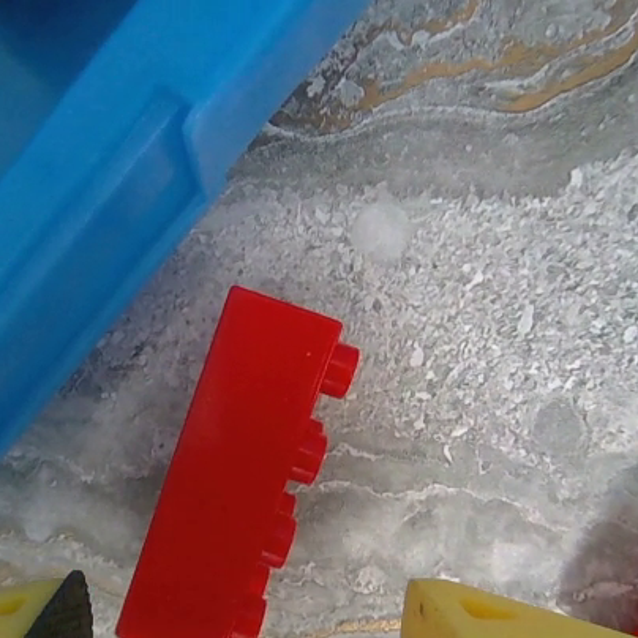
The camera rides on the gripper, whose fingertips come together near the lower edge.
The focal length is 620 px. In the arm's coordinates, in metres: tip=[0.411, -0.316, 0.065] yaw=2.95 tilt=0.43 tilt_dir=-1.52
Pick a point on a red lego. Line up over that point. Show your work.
Red lego: pixel (221, 528)
Where the gripper would land: (247, 589)
Gap right in the image ≈ -0.004 m
Gap up in the image ≈ 0.010 m
Image right, in the arm's axes = (cos(yaw), sin(yaw)) = (cos(2.95), sin(2.95)) = (-0.982, 0.190)
Image up, in the arm's axes = (-sin(yaw), cos(yaw)) = (-0.190, -0.982)
Move = gap right × image right + gap up × image up = -0.004 × (-0.982, 0.190) + 0.010 × (-0.190, -0.982) = (0.002, -0.011) m
Target = tip + move = (0.411, -0.316) + (0.002, -0.011) = (0.413, -0.327) m
Length of the move = √(0.002² + (-0.011)²) = 0.011 m
Lined up before moving (within 0.02 m)? 0.011 < 0.02, so yes
